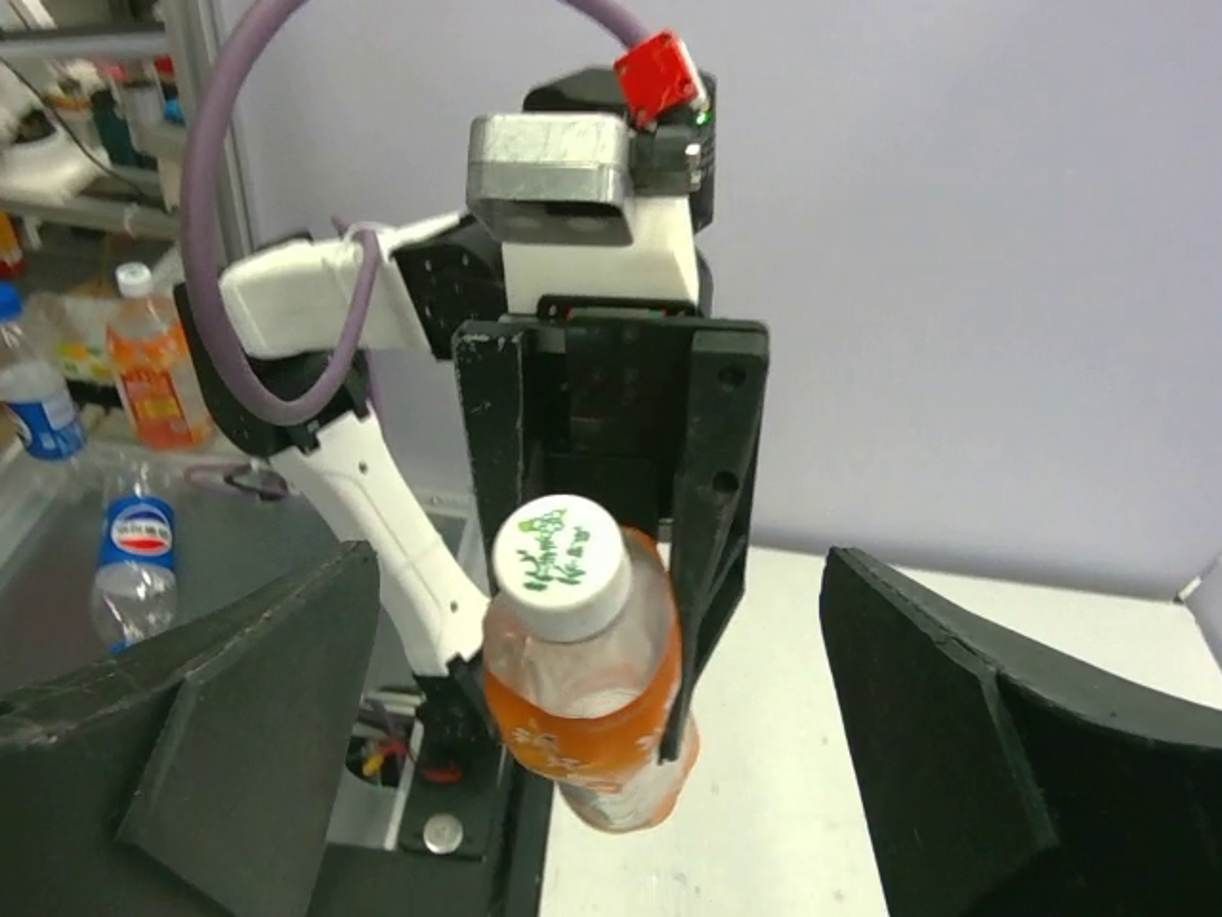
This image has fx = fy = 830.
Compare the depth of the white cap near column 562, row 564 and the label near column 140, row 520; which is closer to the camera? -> white cap
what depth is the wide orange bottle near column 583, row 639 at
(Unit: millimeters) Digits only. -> 187
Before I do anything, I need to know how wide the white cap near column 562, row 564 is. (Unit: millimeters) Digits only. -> 29
